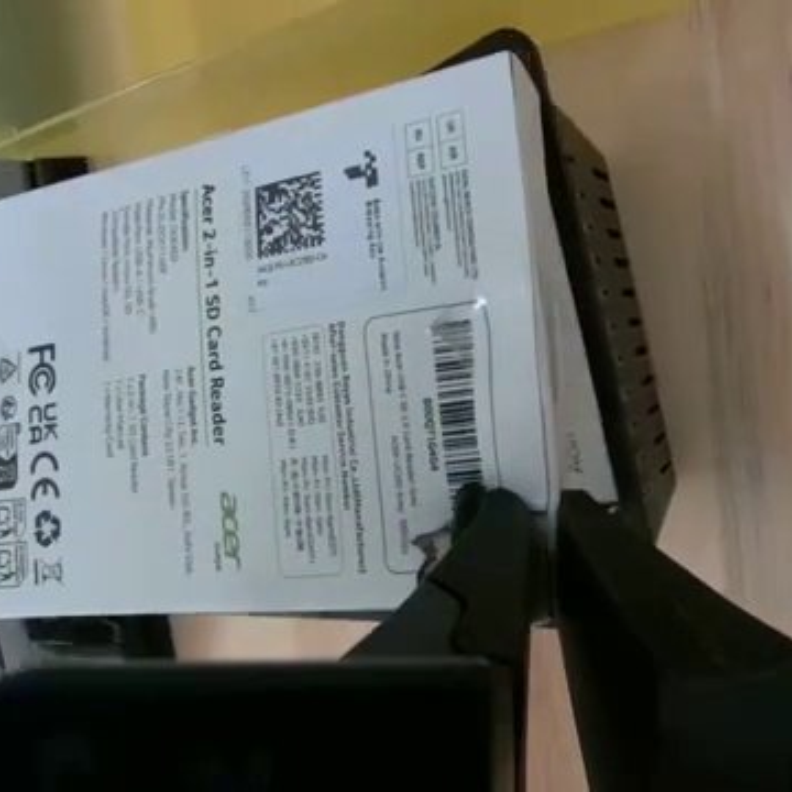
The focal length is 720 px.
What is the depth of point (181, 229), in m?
0.13
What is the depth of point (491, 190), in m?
0.11
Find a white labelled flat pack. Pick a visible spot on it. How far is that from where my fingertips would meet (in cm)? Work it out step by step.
Where the fingertips would meet: pixel (548, 528), depth ≈ 11.0 cm
White labelled flat pack: pixel (269, 331), depth ≈ 12.0 cm
Forward = object depth − fingertip depth = 12.0 − 11.0 = 1.0 cm
Right of the fingertips ≈ -4.6 cm
Down from the fingertips ≈ -3.1 cm
Distance = √(forward² + right² + down²) = √(1.0² + (-4.6)² + (-3.1)²) = 5.6 cm
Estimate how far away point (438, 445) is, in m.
0.11
